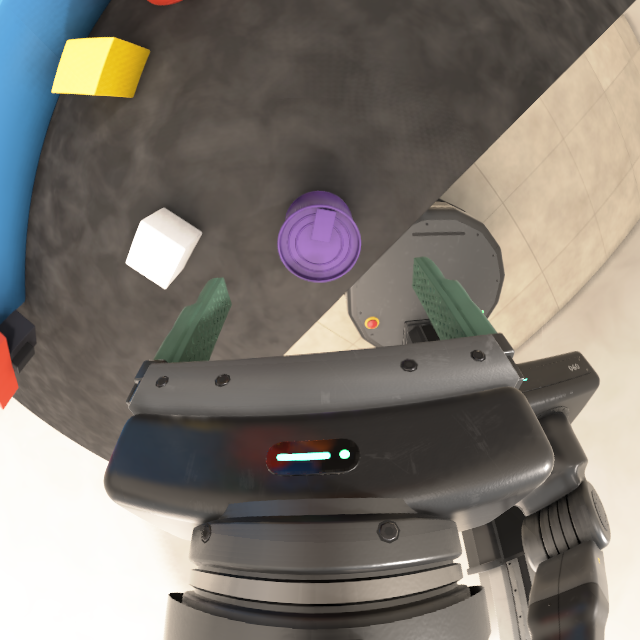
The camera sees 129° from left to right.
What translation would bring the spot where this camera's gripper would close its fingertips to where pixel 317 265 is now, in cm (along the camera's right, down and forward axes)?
(-0.1, -1.9, 5.3)

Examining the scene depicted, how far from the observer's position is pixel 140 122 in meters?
0.180

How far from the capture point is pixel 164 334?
325mm

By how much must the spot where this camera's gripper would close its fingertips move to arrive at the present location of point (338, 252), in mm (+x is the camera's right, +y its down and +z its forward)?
(15, -28, 47)

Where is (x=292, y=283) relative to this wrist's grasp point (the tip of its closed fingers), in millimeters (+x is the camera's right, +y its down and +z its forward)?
(-28, -15, 125)

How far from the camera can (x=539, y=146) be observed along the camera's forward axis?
0.725 metres

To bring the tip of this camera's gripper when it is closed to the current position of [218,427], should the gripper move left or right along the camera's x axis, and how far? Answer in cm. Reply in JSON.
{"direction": "left", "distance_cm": 2.3}

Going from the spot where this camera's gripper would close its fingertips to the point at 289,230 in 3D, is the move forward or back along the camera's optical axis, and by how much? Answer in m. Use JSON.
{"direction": "forward", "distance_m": 0.036}

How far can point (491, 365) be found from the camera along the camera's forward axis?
66 mm

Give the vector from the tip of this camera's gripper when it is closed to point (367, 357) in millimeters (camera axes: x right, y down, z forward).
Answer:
(13, 33, -87)

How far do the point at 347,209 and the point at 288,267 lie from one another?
7.2 cm

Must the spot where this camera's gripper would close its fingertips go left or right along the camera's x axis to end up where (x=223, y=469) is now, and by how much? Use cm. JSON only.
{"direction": "left", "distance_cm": 2.0}

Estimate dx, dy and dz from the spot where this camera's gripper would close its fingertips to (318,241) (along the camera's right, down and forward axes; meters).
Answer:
(-0.001, -0.035, 0.042)

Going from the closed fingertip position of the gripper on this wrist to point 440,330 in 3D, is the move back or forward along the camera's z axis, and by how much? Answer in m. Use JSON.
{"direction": "back", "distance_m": 0.039}

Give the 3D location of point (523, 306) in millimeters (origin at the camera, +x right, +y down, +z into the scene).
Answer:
(1024, -68, 1171)

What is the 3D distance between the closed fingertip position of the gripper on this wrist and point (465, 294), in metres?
0.081

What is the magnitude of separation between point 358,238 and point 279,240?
57 mm

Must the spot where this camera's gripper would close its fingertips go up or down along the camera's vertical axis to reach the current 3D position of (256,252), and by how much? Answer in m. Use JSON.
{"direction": "up", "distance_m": 0.043}

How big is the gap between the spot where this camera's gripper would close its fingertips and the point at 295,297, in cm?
13.8

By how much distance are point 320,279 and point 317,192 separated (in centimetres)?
7.9
